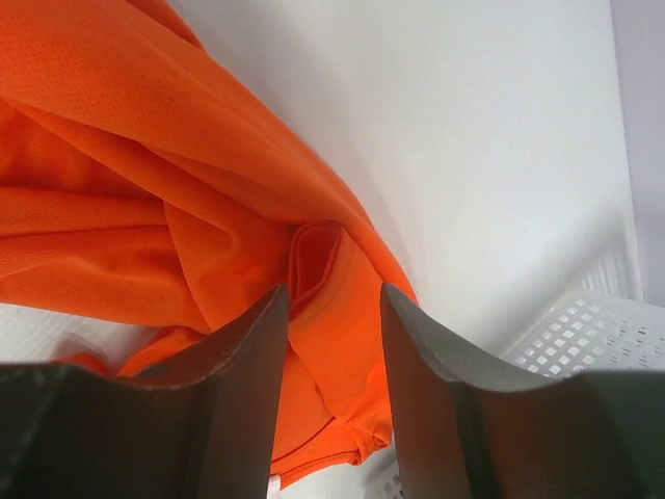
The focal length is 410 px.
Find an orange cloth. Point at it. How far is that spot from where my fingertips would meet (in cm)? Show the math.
Where the fingertips would meet: pixel (330, 303), depth ≈ 14.9 cm
Orange cloth: pixel (188, 192), depth ≈ 15.6 cm
Ahead = object depth - fingertip depth = 15.6 - 14.9 = 0.7 cm
Right of the fingertips ≈ -5.5 cm
Down from the fingertips ≈ -4.2 cm
Distance = sqrt(ahead^2 + right^2 + down^2) = sqrt(0.7^2 + (-5.5)^2 + (-4.2)^2) = 7.0 cm
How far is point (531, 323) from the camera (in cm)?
36.6
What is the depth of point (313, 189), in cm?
16.3
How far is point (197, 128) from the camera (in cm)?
13.2
